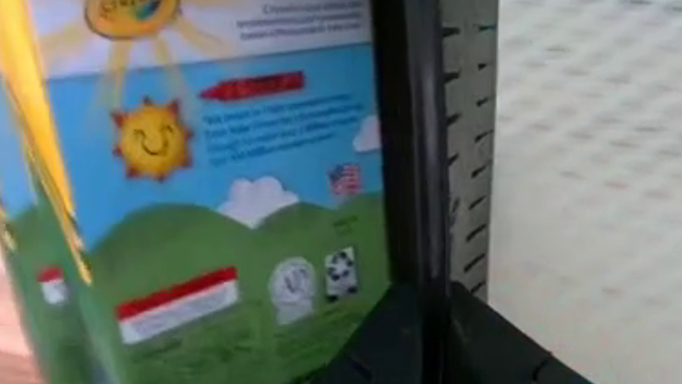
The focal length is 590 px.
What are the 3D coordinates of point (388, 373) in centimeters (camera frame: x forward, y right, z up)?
(6.8, 0.6, -2.1)

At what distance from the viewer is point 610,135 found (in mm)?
355

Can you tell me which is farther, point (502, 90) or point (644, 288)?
point (502, 90)

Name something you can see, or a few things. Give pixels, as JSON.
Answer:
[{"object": "box", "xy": [190, 148]}]

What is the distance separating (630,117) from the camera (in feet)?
1.159

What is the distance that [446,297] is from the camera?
0.304ft

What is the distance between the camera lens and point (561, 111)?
0.364m

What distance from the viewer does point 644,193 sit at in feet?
1.137

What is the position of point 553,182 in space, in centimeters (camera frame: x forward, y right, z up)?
(36.0, 13.2, 0.6)

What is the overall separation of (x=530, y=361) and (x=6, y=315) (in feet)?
1.537

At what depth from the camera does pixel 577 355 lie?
34.5 centimetres

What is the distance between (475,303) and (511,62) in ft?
1.026

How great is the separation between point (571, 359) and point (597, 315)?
3.0cm

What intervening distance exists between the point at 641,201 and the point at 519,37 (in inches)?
5.01

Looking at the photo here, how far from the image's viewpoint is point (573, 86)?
0.364m

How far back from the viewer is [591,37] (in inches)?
14.34
